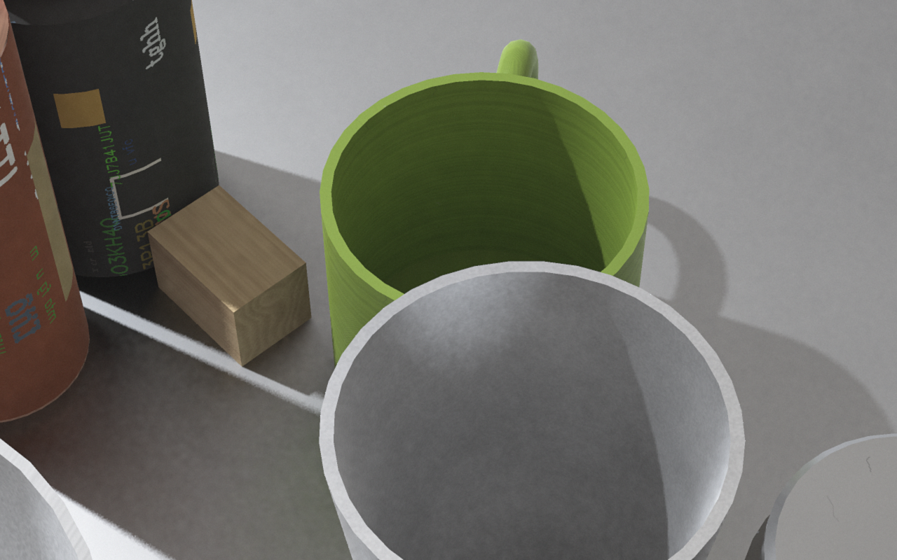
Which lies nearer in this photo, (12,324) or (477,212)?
(12,324)

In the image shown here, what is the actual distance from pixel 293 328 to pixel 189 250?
3.9 cm

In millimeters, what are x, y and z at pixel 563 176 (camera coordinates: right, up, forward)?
(32, 29, 532)

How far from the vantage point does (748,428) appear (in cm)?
53.4

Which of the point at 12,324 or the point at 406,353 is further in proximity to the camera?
the point at 12,324

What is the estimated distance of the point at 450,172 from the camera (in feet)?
1.77

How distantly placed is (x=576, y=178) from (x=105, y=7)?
138mm

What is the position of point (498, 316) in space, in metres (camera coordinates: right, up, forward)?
(0.011, -0.008, 0.432)

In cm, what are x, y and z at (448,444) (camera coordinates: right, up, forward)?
(0.0, -4.0, 45.8)

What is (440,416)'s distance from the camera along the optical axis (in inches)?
17.67

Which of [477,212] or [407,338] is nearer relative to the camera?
[407,338]

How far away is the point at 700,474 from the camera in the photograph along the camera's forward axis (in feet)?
1.38

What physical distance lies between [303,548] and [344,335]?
59 millimetres

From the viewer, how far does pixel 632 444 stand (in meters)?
0.45

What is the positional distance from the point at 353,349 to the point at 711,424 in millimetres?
79

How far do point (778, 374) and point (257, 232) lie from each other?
0.16m

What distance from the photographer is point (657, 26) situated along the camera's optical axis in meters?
0.63

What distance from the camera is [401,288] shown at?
1.837 ft

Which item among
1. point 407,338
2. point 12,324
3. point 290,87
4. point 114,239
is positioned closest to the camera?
point 407,338

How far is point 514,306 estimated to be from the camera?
1.412ft

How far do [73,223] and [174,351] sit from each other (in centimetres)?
4.7

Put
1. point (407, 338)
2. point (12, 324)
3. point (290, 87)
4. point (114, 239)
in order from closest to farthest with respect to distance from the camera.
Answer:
point (407, 338) → point (12, 324) → point (114, 239) → point (290, 87)

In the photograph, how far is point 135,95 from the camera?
1.668 feet
